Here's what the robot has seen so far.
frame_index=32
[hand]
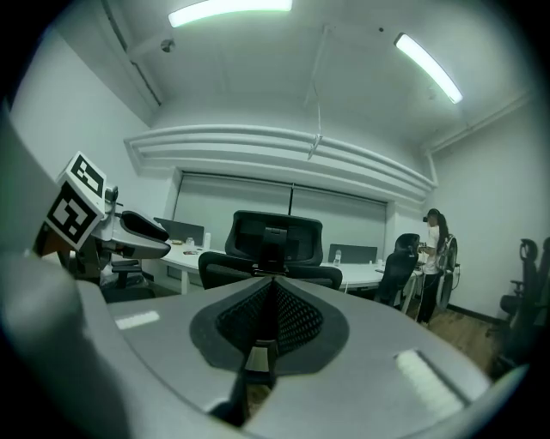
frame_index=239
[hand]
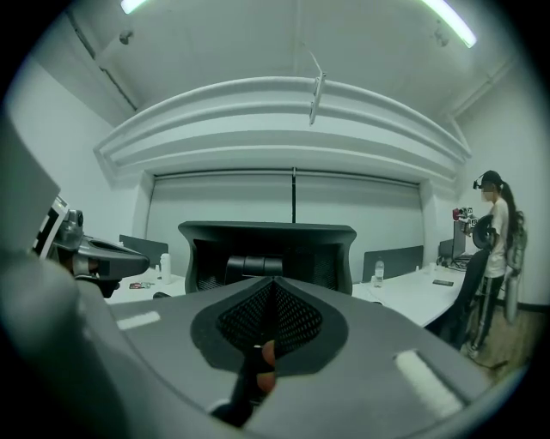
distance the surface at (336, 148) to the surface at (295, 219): 0.78 metres
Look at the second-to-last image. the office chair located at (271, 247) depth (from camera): 0.33 metres
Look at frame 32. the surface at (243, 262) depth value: 0.39 metres
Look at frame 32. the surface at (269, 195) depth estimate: 1.79 metres
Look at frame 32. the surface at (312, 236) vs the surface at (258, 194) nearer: The surface at (312, 236)
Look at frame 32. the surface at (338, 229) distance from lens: 1.79 metres
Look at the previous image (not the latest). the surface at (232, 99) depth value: 1.60 metres
